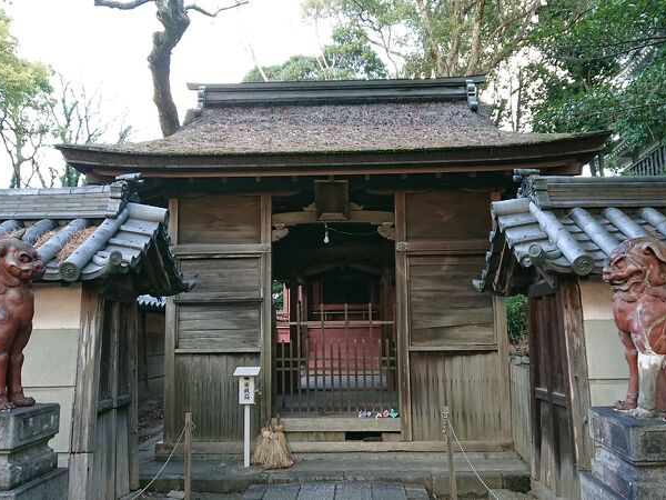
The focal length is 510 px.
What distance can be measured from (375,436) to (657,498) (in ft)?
17.3

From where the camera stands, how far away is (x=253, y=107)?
10540 millimetres

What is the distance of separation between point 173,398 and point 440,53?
1676cm

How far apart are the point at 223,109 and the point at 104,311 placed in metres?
6.06

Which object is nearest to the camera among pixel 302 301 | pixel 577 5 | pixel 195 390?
pixel 195 390

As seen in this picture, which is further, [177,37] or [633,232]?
[177,37]

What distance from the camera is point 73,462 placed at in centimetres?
486

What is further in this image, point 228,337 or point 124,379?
point 228,337

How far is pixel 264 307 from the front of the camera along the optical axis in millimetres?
8019

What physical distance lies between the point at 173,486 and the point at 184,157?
453 cm

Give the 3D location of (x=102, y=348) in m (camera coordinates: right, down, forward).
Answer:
(-2.48, 1.06, 5.50)

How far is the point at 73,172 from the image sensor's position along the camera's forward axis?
2441 centimetres

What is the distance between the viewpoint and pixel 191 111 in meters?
10.3

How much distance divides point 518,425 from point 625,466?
428 centimetres

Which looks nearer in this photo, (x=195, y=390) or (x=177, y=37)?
(x=195, y=390)

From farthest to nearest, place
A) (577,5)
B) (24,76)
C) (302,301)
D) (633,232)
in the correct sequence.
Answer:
1. (24,76)
2. (577,5)
3. (302,301)
4. (633,232)

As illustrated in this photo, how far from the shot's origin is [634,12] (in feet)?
23.4

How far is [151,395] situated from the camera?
13.7 m

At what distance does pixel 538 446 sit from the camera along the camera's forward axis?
584cm

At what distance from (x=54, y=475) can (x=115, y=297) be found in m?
2.14

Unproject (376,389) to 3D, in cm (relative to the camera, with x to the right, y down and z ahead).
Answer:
(91, 288, 1061)

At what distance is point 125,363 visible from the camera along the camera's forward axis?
6180 millimetres

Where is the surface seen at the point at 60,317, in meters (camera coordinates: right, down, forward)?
(-2.74, 0.68, 5.14)
